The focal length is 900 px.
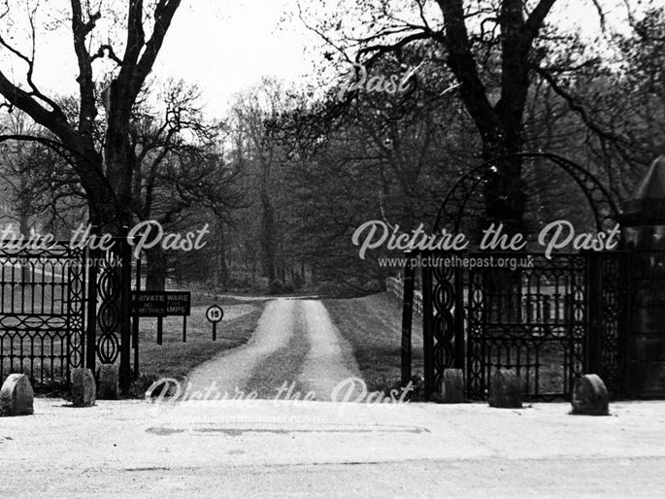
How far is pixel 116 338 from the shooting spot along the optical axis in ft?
48.6

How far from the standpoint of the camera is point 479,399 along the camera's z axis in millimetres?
14658

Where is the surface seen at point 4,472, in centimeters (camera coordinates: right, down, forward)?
(-322, 219, 872)

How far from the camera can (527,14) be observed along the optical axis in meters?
23.1

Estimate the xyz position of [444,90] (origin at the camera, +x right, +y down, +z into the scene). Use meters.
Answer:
(2.84, -4.05, 23.27)

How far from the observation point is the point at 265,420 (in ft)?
39.2

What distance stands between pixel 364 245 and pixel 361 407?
28759 millimetres

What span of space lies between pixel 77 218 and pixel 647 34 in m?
30.3

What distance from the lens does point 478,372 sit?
50.1 feet

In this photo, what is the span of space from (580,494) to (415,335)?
23543 mm

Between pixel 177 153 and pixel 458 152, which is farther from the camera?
pixel 177 153

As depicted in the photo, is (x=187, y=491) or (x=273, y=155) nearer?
(x=187, y=491)

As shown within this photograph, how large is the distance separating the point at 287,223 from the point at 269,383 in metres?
38.6

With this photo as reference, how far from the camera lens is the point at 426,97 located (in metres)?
23.5

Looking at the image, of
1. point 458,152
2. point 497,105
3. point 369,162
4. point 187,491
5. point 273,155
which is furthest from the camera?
point 273,155

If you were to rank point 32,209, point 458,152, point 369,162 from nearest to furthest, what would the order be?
1. point 458,152
2. point 32,209
3. point 369,162

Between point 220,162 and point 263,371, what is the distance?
28.0 meters

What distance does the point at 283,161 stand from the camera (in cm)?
2614

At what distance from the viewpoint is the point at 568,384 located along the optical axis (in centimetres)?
1507

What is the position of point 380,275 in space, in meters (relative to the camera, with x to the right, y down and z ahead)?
(2.61, 1.42, 50.20)

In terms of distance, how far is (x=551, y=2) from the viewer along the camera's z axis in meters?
22.8

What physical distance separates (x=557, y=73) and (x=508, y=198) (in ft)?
13.9

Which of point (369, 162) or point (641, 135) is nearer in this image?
point (641, 135)
